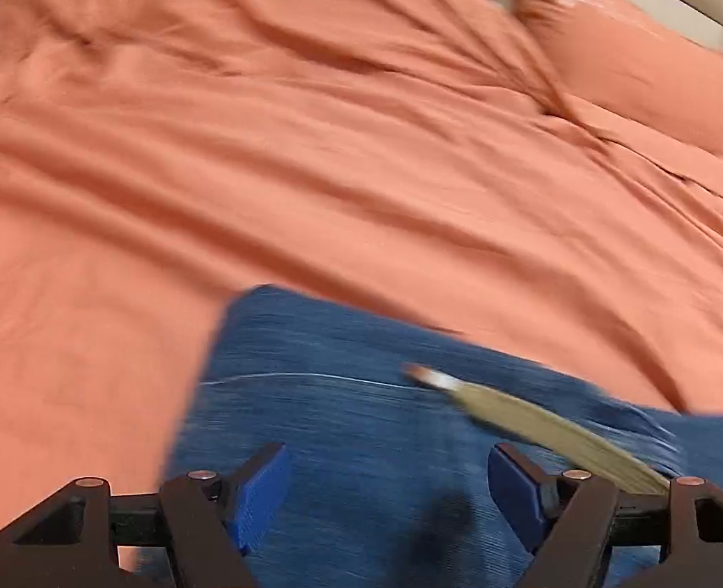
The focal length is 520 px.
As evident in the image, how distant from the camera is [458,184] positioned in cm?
49.3

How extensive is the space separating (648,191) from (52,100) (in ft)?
2.399

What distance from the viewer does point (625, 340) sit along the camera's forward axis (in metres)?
0.361

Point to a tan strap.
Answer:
(525, 412)

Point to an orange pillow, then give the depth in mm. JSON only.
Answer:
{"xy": [629, 50], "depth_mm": 861}

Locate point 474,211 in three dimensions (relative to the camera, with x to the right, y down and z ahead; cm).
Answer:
(10.1, -7.5, 45.6)

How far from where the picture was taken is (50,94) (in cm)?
46.2

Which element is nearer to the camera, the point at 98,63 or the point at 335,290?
the point at 335,290

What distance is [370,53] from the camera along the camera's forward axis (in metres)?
0.678

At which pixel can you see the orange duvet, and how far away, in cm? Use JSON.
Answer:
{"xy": [177, 176], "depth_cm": 38.0}

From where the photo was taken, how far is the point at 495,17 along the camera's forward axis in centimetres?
74.8

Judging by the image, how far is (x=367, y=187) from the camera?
0.429 metres

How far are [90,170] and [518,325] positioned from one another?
342mm

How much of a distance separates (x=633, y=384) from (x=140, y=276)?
0.342 m

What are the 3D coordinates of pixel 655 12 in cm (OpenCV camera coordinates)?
(71.7, -72.1, 100.4)

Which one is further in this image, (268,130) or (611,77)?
(611,77)

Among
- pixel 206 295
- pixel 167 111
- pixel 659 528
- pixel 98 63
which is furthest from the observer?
pixel 98 63

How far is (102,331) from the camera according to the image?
0.268 metres

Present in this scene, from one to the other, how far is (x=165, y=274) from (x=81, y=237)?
70 millimetres

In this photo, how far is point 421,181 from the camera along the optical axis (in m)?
0.482
